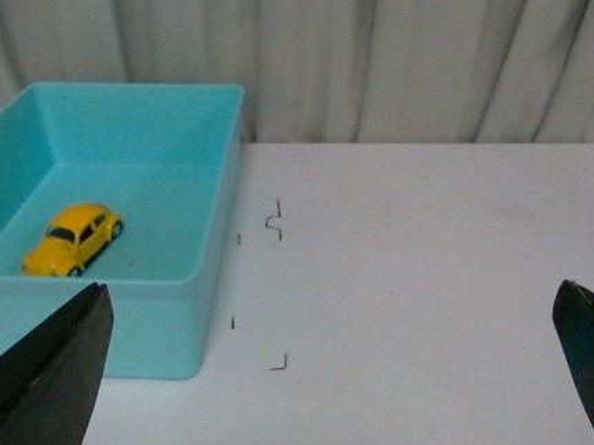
How far is the yellow beetle toy at 73,237 beyond where the jaws currently end, along the gripper axis? Roughly is fine. Answer: The yellow beetle toy at 73,237: 284 mm.
Where does the turquoise bin at 172,310 sit relative to the end effector, in its frame, along all three axes? Roughly is fine. Answer: To get to the turquoise bin at 172,310: 71 mm left, 172 mm down and 171 mm forward.
What's the horizontal offset of the yellow beetle toy at 73,237 from the tool tip in this view? Roughly is fine. Answer: Something like 173 mm left.
